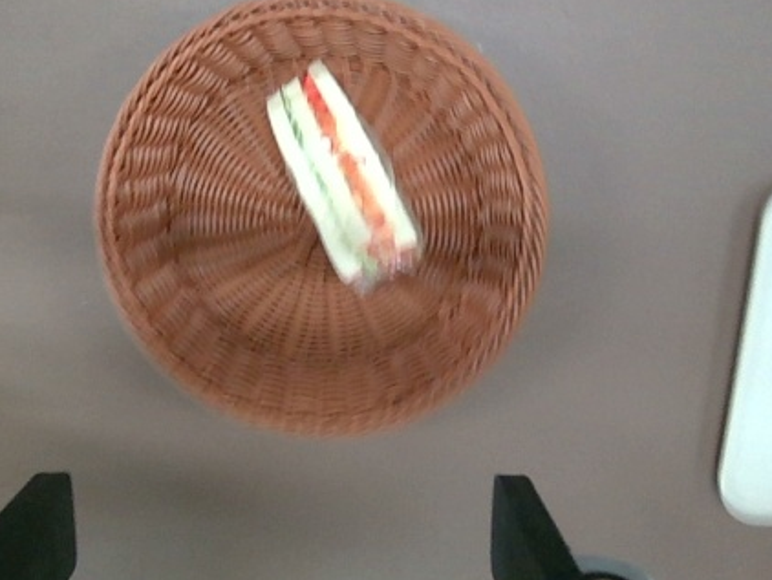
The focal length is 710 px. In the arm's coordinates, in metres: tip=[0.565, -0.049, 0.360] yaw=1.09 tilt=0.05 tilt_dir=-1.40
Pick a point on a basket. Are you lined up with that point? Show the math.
Basket: at (246, 247)
Going straight down, the gripper lands at: (340, 233)
Gap right in the picture ≈ -0.066 m
Gap up in the picture ≈ -0.007 m
Picture right, in the arm's axes = (cos(yaw), sin(yaw)) = (cos(1.09), sin(1.09)) = (0.462, 0.887)
Picture up, in the arm's axes = (-sin(yaw), cos(yaw)) = (-0.887, 0.462)
Move = gap right × picture right + gap up × picture up = -0.066 × (0.462, 0.887) + (-0.007) × (-0.887, 0.462) = (-0.024, -0.062) m
Target = tip + move = (0.565, -0.049) + (-0.024, -0.062) = (0.541, -0.111) m
Length of the move = √((-0.024)² + (-0.062)²) = 0.066 m
Lined up (within 0.02 m)? 0.066 ≥ 0.02, so no
